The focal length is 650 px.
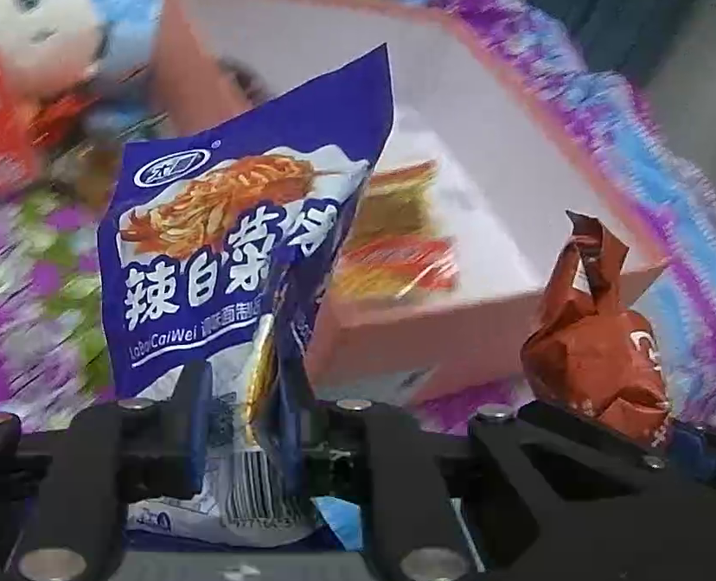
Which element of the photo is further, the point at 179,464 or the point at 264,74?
the point at 264,74

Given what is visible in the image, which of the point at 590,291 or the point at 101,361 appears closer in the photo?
the point at 590,291

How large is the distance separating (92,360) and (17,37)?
24.3cm

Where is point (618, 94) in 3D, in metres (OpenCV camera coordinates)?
(0.413, -0.287, 0.911)

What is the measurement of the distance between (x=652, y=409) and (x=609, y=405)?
14 mm

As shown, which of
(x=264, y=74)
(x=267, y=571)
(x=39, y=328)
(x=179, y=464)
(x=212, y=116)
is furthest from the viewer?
(x=264, y=74)

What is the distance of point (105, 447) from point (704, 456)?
0.189 meters

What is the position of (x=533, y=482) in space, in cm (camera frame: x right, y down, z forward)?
(2.4, 2.6, 8.4)

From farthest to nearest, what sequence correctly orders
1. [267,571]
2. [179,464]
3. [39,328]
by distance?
1. [39,328]
2. [179,464]
3. [267,571]

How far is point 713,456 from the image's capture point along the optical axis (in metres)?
0.191

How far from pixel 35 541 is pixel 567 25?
8.870 feet

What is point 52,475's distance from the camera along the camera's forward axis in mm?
75

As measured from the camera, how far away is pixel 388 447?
3.70 inches

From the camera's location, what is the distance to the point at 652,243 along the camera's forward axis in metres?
0.474

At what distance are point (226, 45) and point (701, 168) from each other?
7.137 ft

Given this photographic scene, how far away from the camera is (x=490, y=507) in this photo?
90 millimetres

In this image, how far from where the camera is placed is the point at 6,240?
1.201ft

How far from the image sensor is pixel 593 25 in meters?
2.285

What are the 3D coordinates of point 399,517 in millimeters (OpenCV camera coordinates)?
(6, 27, 75)

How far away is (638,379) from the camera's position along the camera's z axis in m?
0.192

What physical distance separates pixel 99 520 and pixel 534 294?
1.056 feet

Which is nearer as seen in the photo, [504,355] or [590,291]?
[590,291]

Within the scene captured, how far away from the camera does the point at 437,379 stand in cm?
40.1
